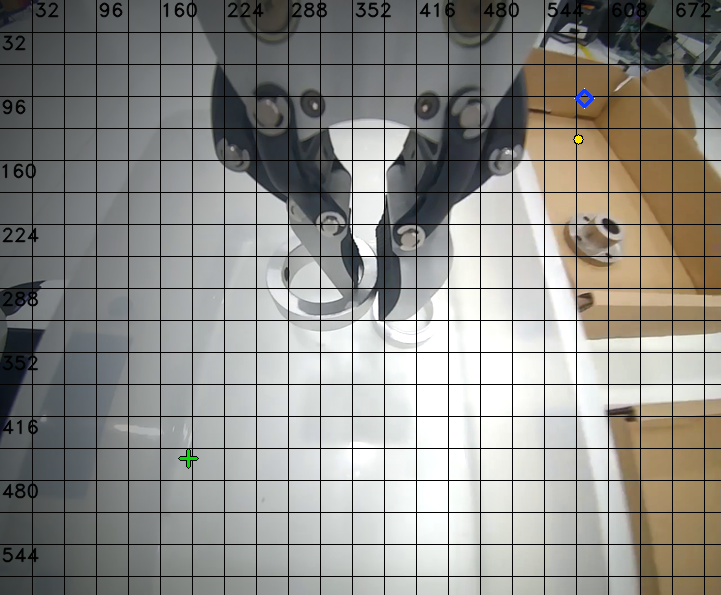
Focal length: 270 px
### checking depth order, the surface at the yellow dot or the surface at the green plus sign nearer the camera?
Looking at the surface at the yellow dot and the surface at the green plus sign, the camera sits closer to the surface at the green plus sign.

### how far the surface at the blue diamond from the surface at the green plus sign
The segment joining the surface at the blue diamond and the surface at the green plus sign has a length of 548 millimeters.

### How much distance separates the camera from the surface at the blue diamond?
In this image, the depth of the surface at the blue diamond is roughly 324 millimeters.

